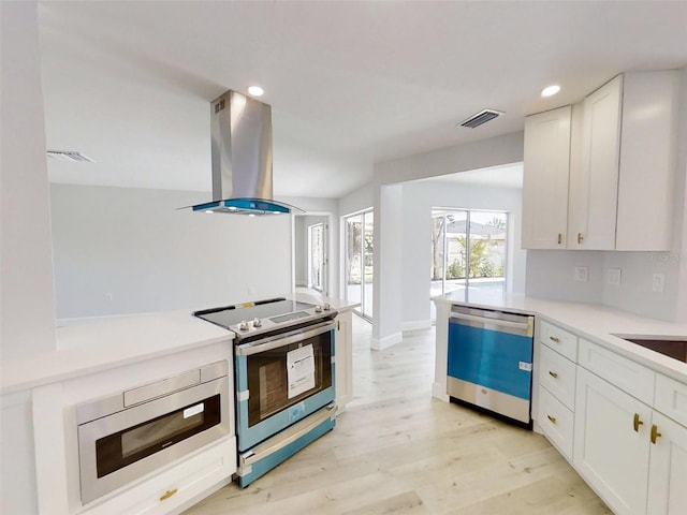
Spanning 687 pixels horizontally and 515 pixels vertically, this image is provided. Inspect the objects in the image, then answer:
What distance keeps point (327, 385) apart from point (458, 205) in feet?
13.4

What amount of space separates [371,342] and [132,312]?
425 cm

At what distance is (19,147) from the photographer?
1324 mm

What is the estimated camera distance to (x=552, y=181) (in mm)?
2365

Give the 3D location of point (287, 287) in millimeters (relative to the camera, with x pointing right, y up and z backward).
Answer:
(-1164, -610, -6418)

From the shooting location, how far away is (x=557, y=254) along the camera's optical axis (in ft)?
8.70

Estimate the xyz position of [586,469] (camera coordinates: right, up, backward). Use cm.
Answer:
(136, -119, -174)

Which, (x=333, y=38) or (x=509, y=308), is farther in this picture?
(x=509, y=308)

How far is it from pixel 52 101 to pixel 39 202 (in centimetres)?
161

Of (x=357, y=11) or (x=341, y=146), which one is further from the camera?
(x=341, y=146)

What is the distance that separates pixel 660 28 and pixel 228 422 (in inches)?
116

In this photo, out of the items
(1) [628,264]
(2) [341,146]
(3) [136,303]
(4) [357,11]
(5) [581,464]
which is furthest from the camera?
(3) [136,303]

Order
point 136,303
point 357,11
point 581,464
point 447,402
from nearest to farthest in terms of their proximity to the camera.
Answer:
1. point 357,11
2. point 581,464
3. point 447,402
4. point 136,303

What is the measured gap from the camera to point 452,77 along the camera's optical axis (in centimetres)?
190

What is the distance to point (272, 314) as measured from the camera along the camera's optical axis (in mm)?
2143

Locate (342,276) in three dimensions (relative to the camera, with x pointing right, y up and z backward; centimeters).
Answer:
(-1, -40, -657)

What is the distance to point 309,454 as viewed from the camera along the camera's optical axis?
2.12 meters

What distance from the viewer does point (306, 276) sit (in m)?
9.42

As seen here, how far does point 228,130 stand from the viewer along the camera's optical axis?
2213mm

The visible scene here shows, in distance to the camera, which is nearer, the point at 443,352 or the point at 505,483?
the point at 505,483

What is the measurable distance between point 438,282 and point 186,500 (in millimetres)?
4847

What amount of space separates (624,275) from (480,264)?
366 cm

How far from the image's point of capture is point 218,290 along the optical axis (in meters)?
5.86
